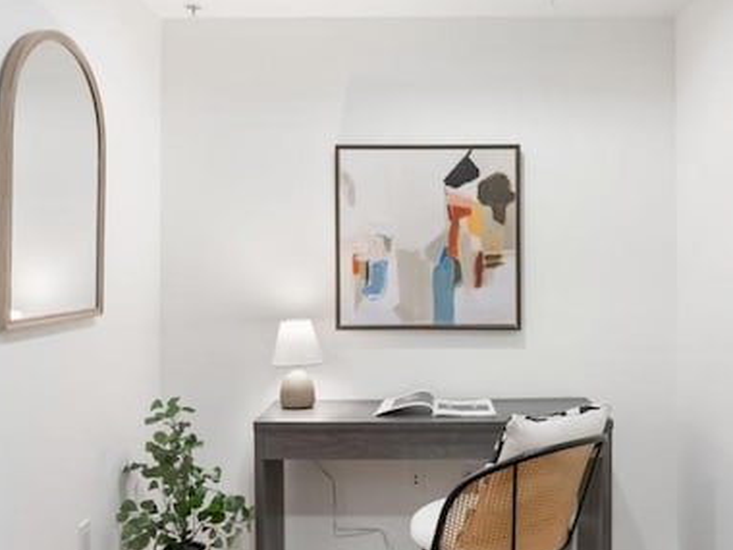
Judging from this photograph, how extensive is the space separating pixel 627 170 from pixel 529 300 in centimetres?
70

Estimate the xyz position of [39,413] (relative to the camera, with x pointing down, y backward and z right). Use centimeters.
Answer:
(40, -209, -93)

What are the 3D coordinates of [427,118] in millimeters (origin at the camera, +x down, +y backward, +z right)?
(-671, -3024, 264)

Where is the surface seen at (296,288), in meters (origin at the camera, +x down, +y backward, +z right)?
(0.06, -3.07, -0.30)

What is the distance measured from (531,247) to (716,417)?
3.22 ft

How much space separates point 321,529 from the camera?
3045mm

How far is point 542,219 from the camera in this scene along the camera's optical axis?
9.82ft

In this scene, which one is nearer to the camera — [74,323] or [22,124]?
[22,124]

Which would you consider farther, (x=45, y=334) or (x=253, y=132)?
(x=253, y=132)

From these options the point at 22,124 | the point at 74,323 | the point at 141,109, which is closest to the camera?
the point at 22,124

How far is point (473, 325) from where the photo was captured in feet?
9.83

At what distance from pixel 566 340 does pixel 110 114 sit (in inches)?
78.8

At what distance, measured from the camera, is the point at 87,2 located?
7.87ft

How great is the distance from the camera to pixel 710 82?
8.44 feet

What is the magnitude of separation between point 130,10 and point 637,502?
2.86 m

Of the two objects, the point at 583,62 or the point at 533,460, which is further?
the point at 583,62

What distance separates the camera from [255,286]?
3.08m

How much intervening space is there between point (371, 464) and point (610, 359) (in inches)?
43.9

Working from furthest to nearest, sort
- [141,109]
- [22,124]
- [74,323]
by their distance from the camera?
[141,109]
[74,323]
[22,124]

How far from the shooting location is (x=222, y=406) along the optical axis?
309cm

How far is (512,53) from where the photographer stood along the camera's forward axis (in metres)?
2.99

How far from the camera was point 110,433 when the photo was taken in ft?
8.48

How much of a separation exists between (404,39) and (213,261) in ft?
4.12
